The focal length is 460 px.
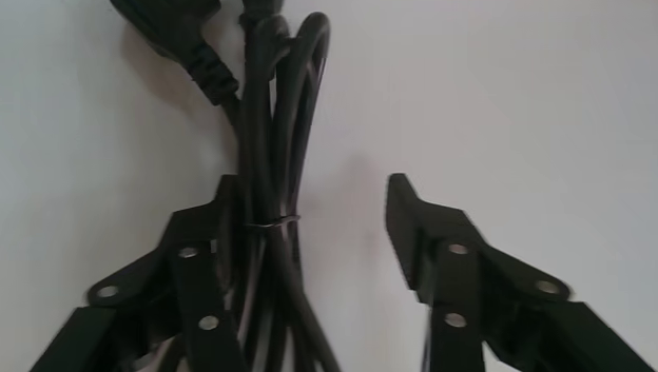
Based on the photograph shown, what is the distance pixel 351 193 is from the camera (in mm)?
186

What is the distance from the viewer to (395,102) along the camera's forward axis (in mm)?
198

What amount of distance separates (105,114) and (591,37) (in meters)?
0.250

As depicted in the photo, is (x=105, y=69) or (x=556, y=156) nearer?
(x=105, y=69)

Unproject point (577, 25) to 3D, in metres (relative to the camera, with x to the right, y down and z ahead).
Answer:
(0.132, -0.086, 0.255)

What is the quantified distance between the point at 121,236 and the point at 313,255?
0.070 metres

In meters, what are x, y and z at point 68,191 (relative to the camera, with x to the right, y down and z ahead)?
(-0.083, 0.002, 0.139)

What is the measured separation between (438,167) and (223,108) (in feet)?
0.330

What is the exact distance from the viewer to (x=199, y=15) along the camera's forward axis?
0.144 m

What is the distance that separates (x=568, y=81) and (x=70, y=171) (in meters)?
0.239

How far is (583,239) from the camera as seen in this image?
0.246m

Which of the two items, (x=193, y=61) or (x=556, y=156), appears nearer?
(x=193, y=61)

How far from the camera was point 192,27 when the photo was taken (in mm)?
141

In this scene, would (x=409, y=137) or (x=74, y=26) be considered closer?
(x=74, y=26)

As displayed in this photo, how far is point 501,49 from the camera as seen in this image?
0.229 metres

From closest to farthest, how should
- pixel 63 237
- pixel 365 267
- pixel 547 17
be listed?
pixel 63 237 → pixel 365 267 → pixel 547 17

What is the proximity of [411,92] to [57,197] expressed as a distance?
0.144 meters

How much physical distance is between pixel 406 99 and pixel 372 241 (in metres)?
0.063

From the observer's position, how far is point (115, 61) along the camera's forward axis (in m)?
0.147

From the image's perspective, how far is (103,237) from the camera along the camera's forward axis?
14.3 cm

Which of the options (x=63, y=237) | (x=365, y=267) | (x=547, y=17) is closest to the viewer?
(x=63, y=237)

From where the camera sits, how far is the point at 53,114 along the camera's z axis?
0.454 feet

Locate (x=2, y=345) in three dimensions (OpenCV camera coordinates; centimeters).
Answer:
(-9.8, 4.8, 12.9)
